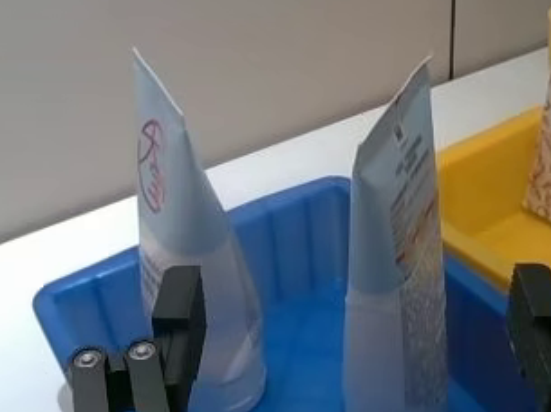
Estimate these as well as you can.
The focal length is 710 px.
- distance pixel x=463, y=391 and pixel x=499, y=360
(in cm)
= 3.8
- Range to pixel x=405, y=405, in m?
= 0.285
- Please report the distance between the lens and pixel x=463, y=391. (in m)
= 0.336
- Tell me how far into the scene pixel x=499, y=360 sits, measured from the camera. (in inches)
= 12.0
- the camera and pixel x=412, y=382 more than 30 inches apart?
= no
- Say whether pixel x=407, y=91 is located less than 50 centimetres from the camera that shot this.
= yes
